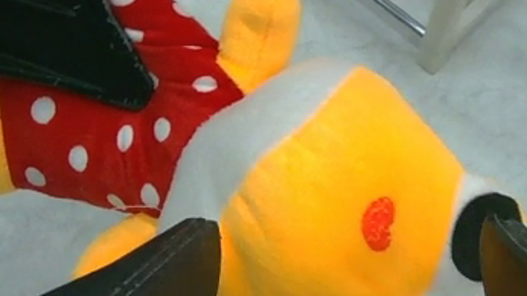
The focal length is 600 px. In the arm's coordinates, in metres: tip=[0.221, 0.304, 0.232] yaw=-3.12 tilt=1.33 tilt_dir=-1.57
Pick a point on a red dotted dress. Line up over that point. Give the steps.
Red dotted dress: at (73, 148)
Going straight down, the gripper lands at: (333, 240)
Offset right in the image ≈ -0.085 m
Offset up in the image ≈ 0.039 m
Image right, in the arm's axes = (cos(yaw), sin(yaw)) = (cos(-3.12), sin(-3.12)) = (-1.000, -0.022)
Image up, in the arm's axes = (-sin(yaw), cos(yaw)) = (0.022, -1.000)
Move = offset right × image right + offset up × image up = -0.085 × (-1.000, -0.022) + 0.039 × (0.022, -1.000) = (0.086, -0.037) m
New position = tip + move = (0.221, 0.304) + (0.086, -0.037) = (0.307, 0.267) m
Length of the move = √(0.086² + (-0.037)²) = 0.094 m
Lined up before moving (within 0.02 m)? 0.094 ≥ 0.02, so no
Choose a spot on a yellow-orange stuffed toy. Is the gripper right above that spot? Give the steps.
Yellow-orange stuffed toy: at (344, 209)
Going straight down, the gripper lands at: (333, 240)
Offset right in the image ≈ 0.003 m
Offset up in the image ≈ 0.009 m
Image right, in the arm's axes = (cos(yaw), sin(yaw)) = (cos(-3.12), sin(-3.12)) = (-1.000, -0.022)
Image up, in the arm's axes = (-sin(yaw), cos(yaw)) = (0.022, -1.000)
Move = offset right × image right + offset up × image up = 0.003 × (-1.000, -0.022) + 0.009 × (0.022, -1.000) = (-0.003, -0.009) m
New position = tip + move = (0.221, 0.304) + (-0.003, -0.009) = (0.218, 0.295) m
Length of the move = √((-0.003)² + (-0.009)²) = 0.009 m
Lined up (within 0.02 m)? 0.009 < 0.02, so yes
